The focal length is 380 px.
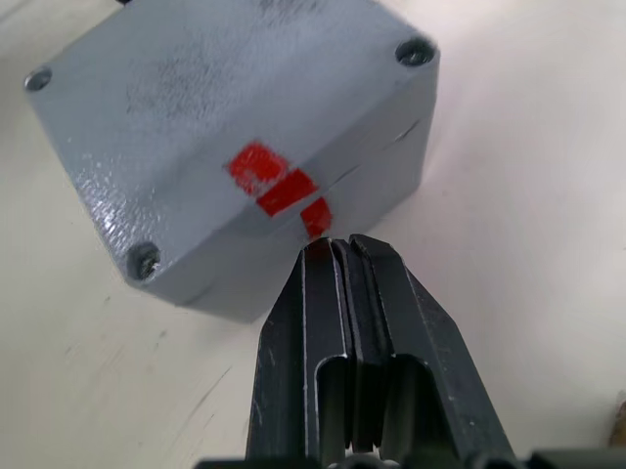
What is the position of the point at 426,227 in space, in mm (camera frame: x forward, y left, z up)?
(124, -37, 1)

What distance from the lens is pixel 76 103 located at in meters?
0.10

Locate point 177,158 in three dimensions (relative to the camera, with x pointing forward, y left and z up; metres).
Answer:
(0.081, 0.029, 0.015)

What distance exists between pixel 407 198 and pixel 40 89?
0.11 meters

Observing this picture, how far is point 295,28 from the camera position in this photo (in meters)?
0.09

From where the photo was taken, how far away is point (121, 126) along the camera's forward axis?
8.9cm

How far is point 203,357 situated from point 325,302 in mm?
76

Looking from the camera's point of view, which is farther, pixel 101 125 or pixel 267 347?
pixel 101 125

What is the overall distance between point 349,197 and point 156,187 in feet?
0.15

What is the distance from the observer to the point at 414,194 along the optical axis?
5.07 inches

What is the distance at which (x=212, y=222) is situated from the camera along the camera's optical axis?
2.94 inches

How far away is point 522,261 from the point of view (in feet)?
0.38

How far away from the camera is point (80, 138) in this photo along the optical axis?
0.297 ft

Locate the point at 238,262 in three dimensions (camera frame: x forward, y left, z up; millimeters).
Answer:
(88, 17, -7)

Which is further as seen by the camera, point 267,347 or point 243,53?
point 243,53

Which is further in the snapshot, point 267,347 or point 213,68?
point 213,68

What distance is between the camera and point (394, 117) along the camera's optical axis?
0.08 m

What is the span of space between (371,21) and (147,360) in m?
0.12

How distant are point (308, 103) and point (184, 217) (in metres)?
0.03

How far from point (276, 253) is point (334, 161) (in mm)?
28

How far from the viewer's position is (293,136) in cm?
7.7
